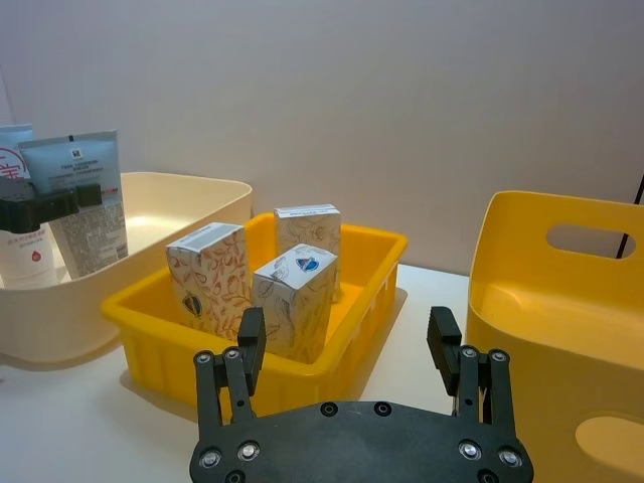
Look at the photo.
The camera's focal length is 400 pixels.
Let me know the depth of the surface at (345,48). Use cm. 45.6 centimetres
camera to the surface at (378,24) distance pls
Use cm. 43.3 centimetres
Order the surface at (81,448) and the surface at (344,263) by distance to the camera: which is closest? the surface at (81,448)
What depth does the camera see the surface at (533,123) at? Use cm. 41.2 centimetres
the depth at the surface at (299,65)? Use cm. 48.3 centimetres
What's the 3D distance the surface at (81,448) to the surface at (378,24)? Use cm. 47.0 centimetres
Could you estimate how far the surface at (495,192) is from the camera? Use cm. 45.2 centimetres
Estimate the real-world distance between the surface at (344,263) and the surface at (299,65). Use cm. 24.8 centimetres
